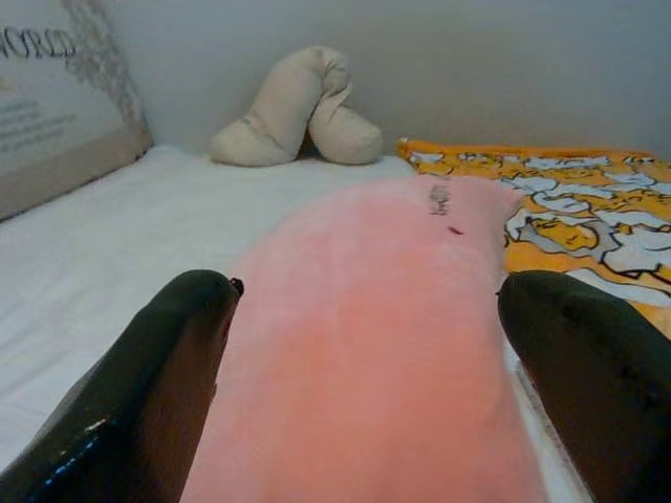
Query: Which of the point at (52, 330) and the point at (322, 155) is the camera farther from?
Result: the point at (322, 155)
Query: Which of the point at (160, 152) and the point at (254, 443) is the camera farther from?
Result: the point at (160, 152)
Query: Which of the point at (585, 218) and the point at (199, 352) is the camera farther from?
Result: the point at (585, 218)
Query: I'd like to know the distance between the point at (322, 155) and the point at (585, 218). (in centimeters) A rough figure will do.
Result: 65 centimeters
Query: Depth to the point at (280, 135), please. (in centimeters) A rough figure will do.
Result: 109 centimeters
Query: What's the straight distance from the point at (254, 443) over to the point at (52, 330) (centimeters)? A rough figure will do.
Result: 37 centimeters
